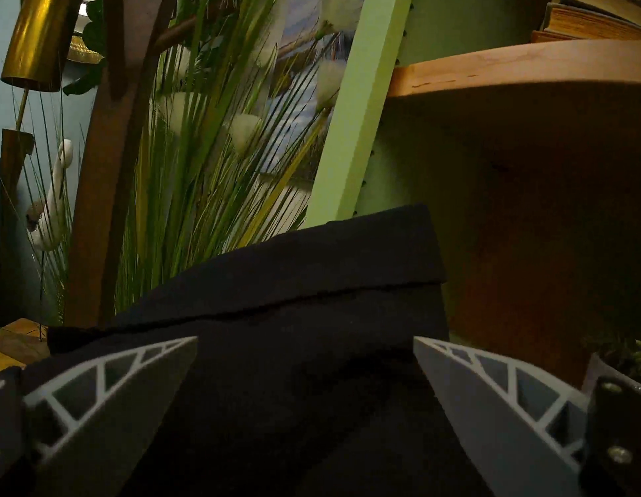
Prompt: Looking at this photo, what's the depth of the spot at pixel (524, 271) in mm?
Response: About 418mm

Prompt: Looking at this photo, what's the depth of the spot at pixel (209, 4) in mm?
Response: About 418mm

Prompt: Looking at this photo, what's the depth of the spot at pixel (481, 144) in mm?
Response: About 380mm

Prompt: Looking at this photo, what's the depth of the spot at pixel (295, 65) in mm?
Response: About 974mm

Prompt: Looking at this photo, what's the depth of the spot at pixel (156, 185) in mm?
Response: About 594mm

